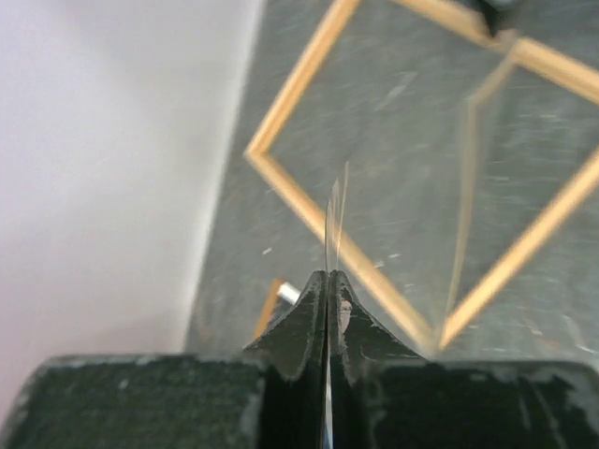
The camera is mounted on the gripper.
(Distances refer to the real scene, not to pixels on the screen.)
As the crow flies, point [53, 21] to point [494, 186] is 58.4 cm.
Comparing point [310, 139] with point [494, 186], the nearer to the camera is point [494, 186].
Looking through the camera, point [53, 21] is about 54.1 cm away.
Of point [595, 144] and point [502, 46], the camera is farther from point [502, 46].
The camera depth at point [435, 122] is 49.1 cm.
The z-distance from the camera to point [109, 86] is 60.5 cm.
